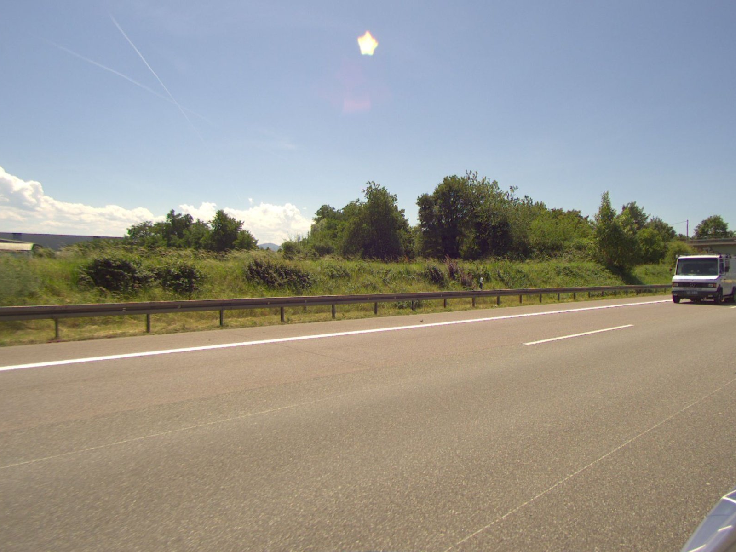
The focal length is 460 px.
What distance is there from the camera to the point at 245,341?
34.2 feet

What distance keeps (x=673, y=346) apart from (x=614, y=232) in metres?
35.0

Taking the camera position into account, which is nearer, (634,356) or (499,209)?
(634,356)

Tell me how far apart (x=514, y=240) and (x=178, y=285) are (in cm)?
4453

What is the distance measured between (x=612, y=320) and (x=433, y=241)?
150 feet

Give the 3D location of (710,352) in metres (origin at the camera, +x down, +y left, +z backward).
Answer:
(1.37, -6.36, -8.46)

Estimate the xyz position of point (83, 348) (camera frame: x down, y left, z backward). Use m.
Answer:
(1.39, 5.66, -9.12)

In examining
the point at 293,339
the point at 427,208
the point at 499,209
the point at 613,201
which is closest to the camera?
the point at 293,339

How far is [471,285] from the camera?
24.4 m

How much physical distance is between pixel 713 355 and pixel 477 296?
623 inches

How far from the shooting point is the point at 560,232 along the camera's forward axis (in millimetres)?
55405

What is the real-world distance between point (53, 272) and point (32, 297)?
1.31 metres

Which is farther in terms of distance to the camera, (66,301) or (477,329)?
(66,301)

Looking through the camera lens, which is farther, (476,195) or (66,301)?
(476,195)

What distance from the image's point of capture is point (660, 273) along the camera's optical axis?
4509 cm

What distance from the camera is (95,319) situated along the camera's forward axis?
12941 millimetres

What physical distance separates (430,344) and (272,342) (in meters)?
3.40

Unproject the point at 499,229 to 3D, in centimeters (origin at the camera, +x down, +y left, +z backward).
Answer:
(-526, -1566, -5398)

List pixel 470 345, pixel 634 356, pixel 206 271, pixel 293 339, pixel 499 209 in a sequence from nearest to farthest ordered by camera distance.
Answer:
pixel 634 356, pixel 470 345, pixel 293 339, pixel 206 271, pixel 499 209

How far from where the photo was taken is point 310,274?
19.1m

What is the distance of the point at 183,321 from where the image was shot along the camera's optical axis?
13854 mm

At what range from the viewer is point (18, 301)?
12.1 meters

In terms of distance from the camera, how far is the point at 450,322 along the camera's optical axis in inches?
538
